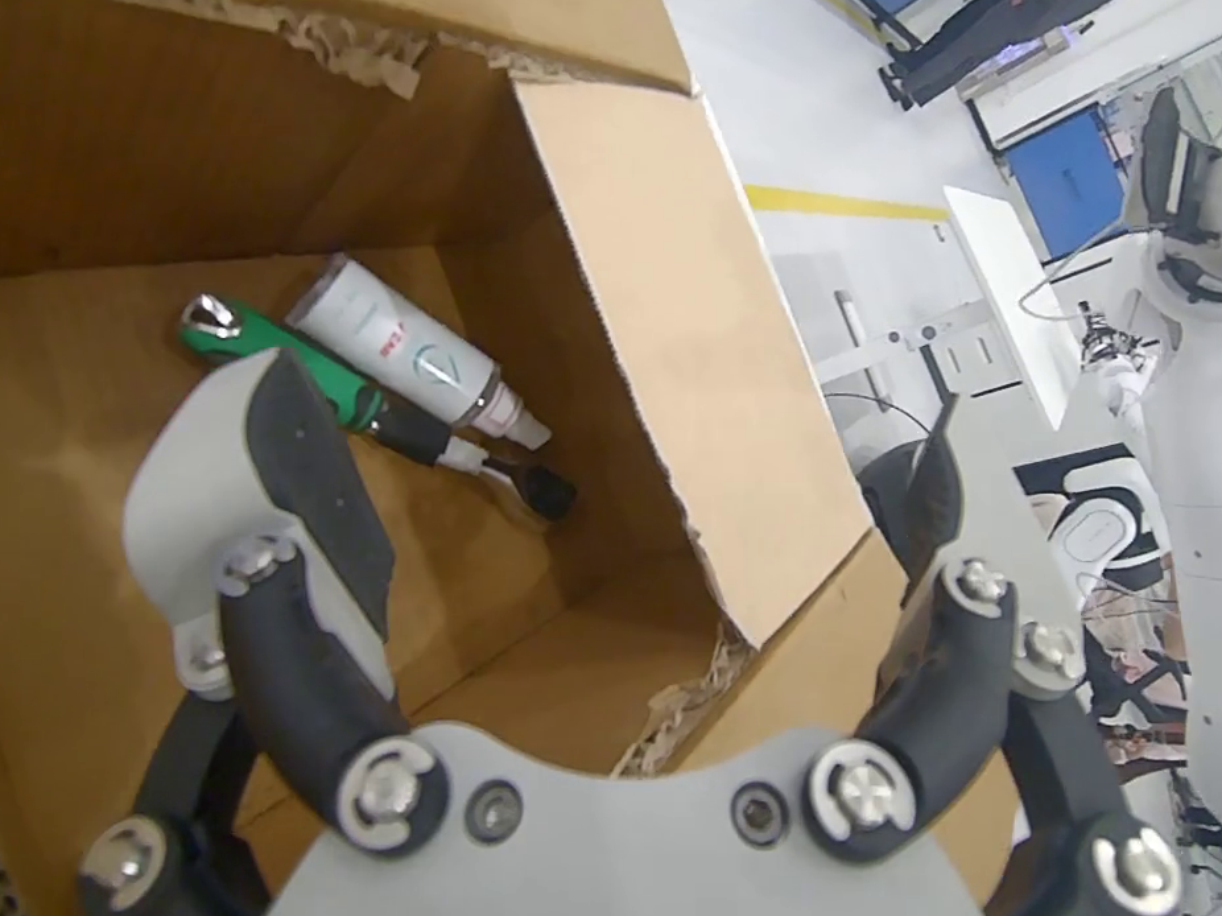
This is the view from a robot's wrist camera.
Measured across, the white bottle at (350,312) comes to 38 mm.
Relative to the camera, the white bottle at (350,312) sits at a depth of 275 mm.
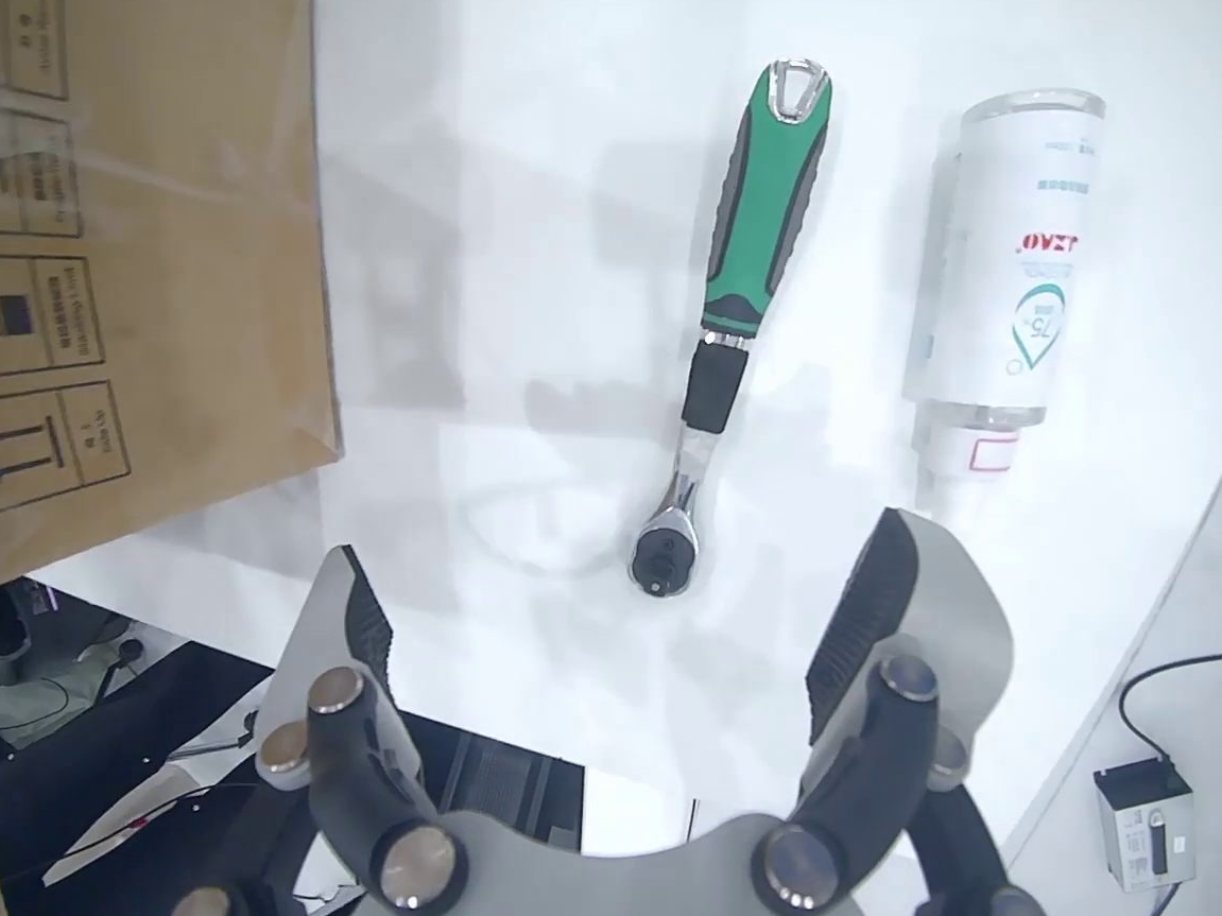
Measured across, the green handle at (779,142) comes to 29 mm.
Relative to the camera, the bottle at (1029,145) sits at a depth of 145 mm.
